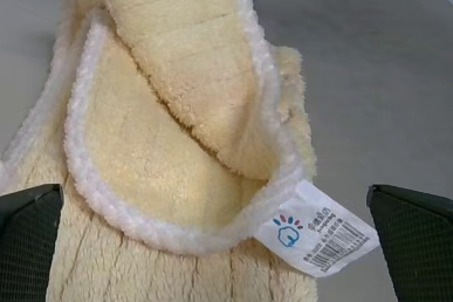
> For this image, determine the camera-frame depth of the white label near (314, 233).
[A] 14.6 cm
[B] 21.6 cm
A
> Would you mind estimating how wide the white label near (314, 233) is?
2.9 cm.
